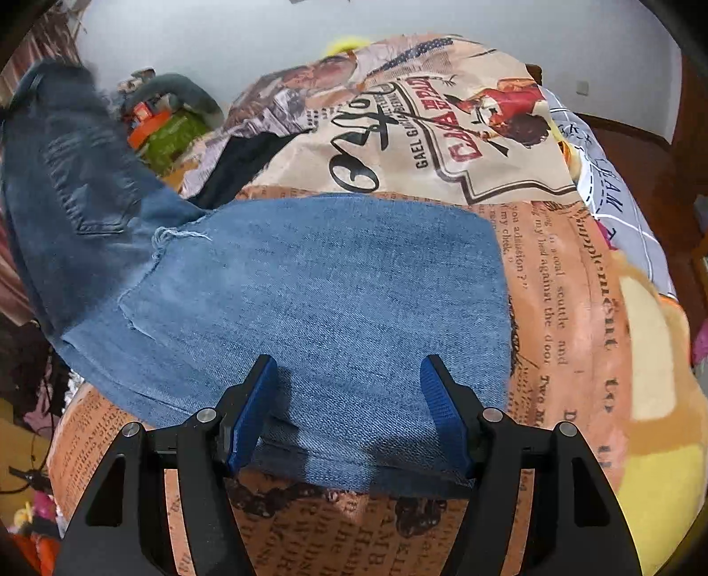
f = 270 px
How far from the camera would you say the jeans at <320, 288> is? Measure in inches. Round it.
About 6 in
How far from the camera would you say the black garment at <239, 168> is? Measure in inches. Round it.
About 19 in
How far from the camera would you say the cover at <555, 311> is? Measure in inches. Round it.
About 6 in
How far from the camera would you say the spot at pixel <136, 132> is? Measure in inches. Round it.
About 37 in
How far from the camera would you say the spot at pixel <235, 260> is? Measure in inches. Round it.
About 7 in
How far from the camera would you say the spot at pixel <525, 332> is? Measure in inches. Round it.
About 6 in
